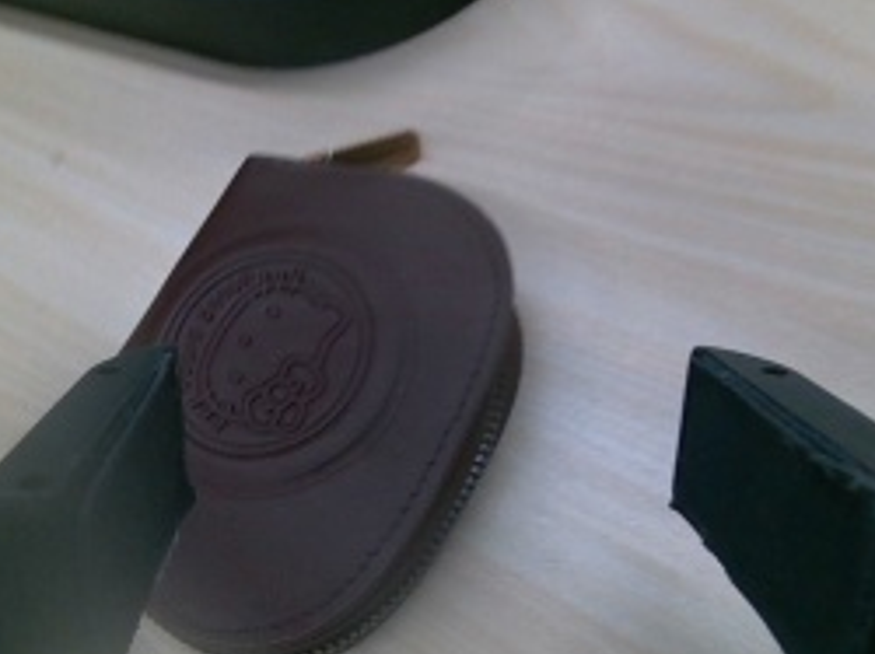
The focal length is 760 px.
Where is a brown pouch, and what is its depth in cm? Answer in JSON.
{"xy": [330, 309], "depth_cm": 16.3}
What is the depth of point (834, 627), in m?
0.07
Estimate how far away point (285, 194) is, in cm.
18.1
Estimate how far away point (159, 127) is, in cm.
24.1
